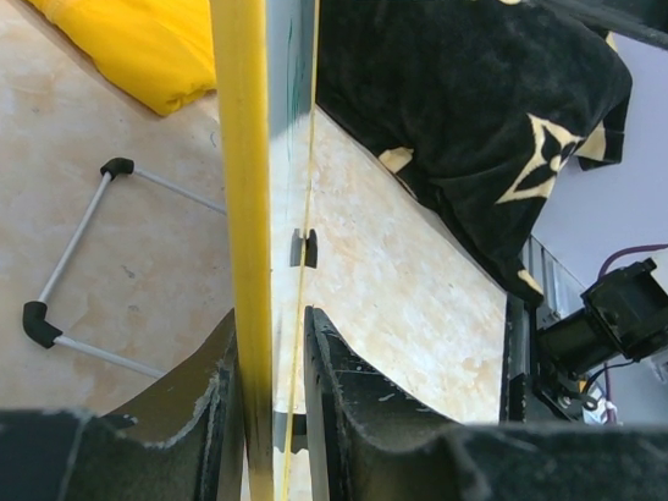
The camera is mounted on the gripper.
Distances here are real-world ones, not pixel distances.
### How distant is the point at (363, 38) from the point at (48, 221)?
44.5 centimeters.

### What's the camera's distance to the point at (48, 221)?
29.4 centimeters.

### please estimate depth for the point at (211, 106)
49.3 centimeters.

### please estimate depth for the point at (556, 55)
64.9 centimeters.

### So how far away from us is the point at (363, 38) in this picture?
61.9 centimeters.

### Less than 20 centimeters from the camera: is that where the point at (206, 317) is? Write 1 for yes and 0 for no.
0

